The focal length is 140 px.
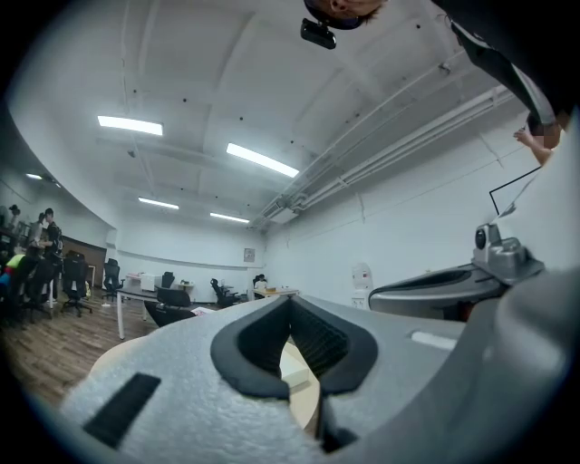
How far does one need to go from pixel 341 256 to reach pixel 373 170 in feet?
5.860

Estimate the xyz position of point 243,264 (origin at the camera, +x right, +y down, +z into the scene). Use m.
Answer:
(-1.869, 1.484, 5.364)

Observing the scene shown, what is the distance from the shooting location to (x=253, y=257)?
18.559 feet

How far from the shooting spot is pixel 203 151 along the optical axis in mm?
2501

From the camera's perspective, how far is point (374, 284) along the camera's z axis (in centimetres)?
204.6

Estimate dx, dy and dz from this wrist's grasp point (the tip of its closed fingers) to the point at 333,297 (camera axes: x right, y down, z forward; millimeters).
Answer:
(933, 1442, 2569)

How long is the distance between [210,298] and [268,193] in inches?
168.94

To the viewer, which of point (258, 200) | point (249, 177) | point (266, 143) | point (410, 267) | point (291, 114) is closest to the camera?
point (410, 267)

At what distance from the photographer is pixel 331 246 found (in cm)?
305.0

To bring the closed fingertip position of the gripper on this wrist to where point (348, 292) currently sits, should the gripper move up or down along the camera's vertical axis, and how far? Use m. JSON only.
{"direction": "down", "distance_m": 1.209}

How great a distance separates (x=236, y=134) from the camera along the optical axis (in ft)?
7.560

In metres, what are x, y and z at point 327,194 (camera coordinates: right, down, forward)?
(0.825, -0.721, 2.832)

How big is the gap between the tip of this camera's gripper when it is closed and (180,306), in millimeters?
1302

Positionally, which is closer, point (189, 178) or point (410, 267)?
point (410, 267)

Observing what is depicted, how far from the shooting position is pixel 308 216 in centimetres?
395.3

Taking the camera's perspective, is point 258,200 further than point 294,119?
Yes

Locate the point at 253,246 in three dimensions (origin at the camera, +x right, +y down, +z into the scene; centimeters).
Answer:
(-154.1, 78.0, 578.7)

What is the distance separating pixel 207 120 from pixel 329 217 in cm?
330.9

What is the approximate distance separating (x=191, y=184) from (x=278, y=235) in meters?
3.369

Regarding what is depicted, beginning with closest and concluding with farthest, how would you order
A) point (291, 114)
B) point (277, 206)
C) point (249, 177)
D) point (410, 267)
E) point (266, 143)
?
1. point (410, 267)
2. point (291, 114)
3. point (266, 143)
4. point (249, 177)
5. point (277, 206)

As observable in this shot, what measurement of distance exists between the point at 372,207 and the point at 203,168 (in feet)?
11.758

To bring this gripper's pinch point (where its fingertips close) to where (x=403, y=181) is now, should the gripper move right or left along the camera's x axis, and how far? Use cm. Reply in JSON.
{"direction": "right", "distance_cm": 196.2}

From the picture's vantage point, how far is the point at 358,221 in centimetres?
258.1

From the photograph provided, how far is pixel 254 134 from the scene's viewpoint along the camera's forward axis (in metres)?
2.361

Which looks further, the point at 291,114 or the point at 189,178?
the point at 189,178

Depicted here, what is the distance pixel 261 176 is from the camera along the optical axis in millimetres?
3203

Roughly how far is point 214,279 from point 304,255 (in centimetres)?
264.4
